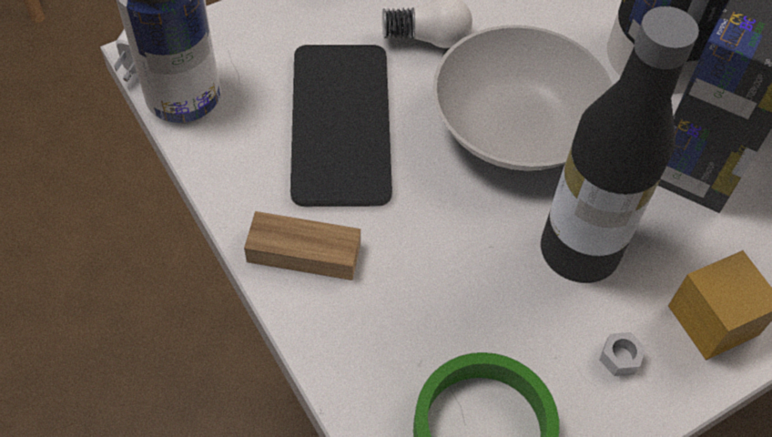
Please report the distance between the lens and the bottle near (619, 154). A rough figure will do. 56 centimetres.
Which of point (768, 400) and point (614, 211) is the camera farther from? Point (768, 400).
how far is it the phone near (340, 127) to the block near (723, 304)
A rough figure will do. 31 centimetres.
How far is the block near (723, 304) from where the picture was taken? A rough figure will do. 62 centimetres.
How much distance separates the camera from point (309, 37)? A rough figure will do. 80 centimetres.
